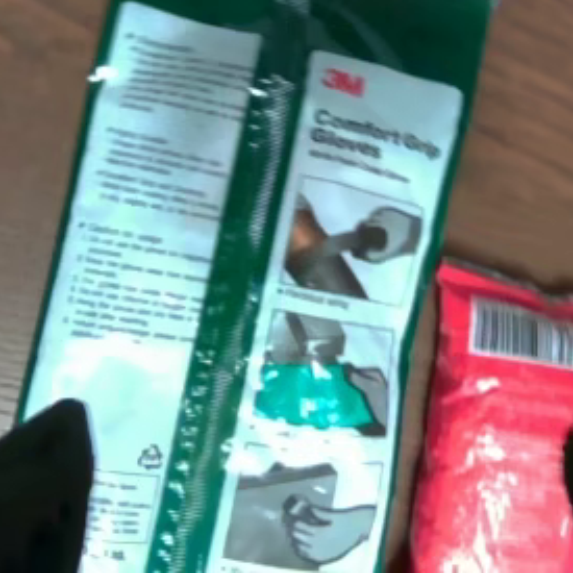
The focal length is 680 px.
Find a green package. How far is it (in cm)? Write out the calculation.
Pixel: (284, 76)
Opposite edges: (65, 212), (424, 285)
Size in pixels = √((424 - 65)² + (285 - 212)²) = 366 px
Physical size ≈ 13.2 cm
Depth = focal length · physical size / size in pixels = 680 · 13.2 / 366 = 24.5 cm
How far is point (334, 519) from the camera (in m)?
0.24
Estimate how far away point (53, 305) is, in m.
0.23
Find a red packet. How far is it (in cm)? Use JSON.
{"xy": [542, 353], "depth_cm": 24.1}
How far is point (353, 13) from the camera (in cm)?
25.1
